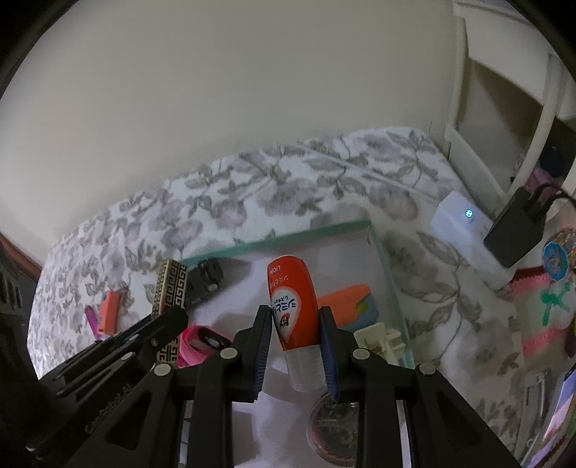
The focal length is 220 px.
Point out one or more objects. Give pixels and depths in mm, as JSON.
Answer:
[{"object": "orange case", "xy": [346, 301], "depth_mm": 171}, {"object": "patterned bar", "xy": [169, 288], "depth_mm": 146}, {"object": "green-rimmed box", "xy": [391, 281], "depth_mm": 165}, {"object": "orange bottle", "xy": [292, 302], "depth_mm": 110}, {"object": "black toy car", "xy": [205, 283], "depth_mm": 206}]

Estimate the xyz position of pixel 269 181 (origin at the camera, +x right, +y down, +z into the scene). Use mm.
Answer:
(-31, -99, 291)

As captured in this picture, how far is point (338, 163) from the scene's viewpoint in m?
0.282

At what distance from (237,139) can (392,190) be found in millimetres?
266

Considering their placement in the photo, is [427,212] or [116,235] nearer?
[427,212]

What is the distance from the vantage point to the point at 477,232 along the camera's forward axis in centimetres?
16.3

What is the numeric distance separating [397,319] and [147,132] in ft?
1.537

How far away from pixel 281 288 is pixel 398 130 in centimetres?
34.2

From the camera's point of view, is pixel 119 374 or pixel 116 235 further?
pixel 116 235

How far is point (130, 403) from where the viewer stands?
45 millimetres

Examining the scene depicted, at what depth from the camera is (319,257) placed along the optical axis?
0.217 metres

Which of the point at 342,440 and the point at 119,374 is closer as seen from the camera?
the point at 119,374

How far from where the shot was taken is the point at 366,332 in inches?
5.29

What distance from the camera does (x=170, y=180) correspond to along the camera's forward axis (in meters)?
0.363

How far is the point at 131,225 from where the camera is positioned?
33.2cm

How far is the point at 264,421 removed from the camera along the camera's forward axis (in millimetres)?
151

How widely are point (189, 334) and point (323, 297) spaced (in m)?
0.121

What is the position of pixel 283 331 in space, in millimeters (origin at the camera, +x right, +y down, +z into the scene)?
(-4, 40, 109)
